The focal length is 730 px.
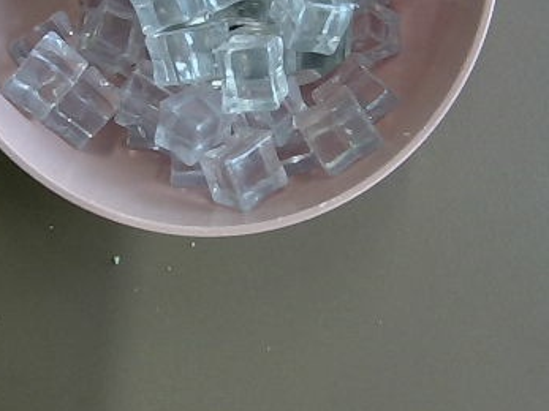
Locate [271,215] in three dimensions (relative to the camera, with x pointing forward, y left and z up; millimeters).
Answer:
(261, 1, -4)

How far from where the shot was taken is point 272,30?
262 millimetres

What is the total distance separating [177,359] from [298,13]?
0.613 feet

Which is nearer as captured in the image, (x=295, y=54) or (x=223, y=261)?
(x=295, y=54)

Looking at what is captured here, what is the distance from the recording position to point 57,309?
0.355 meters

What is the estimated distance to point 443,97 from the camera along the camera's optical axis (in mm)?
260

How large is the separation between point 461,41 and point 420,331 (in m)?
0.157

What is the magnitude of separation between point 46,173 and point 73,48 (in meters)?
0.061

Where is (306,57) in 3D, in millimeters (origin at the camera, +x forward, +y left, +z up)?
(268, -12, 54)

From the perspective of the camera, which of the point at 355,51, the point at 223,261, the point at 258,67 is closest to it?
the point at 258,67

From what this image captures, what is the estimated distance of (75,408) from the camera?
0.361 m

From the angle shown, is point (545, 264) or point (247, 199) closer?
point (247, 199)

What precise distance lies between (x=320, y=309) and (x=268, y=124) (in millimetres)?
123

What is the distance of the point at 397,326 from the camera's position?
1.204 ft

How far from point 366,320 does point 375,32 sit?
5.56 inches

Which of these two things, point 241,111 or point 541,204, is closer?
point 241,111

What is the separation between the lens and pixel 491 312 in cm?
36.9

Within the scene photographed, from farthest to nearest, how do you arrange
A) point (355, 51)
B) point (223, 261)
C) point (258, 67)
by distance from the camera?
point (223, 261) → point (355, 51) → point (258, 67)

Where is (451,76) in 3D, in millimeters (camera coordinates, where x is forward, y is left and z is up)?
(262, -62, 46)

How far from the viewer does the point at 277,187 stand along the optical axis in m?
0.280

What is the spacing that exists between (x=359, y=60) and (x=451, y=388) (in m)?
0.170

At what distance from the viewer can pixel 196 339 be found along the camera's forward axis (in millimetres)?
361

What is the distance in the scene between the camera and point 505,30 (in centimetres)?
35.3
